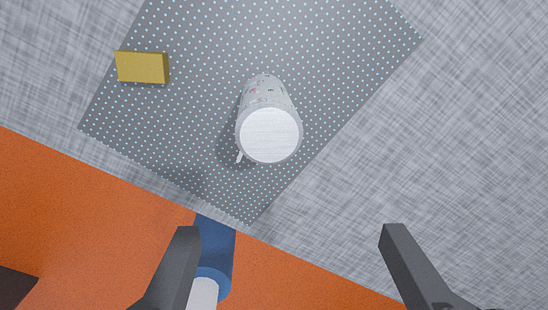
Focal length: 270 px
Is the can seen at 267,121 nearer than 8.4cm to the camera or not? nope
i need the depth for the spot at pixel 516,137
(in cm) roughly 37.5cm
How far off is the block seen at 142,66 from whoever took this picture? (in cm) roughly 28.3cm
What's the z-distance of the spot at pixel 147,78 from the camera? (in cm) roughly 28.8cm
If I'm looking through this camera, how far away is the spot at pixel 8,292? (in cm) roughly 146.1cm
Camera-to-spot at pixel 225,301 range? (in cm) roughly 179.1cm
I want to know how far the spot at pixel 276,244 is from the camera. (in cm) roughly 43.1cm
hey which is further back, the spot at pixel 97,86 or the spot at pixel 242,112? the spot at pixel 97,86
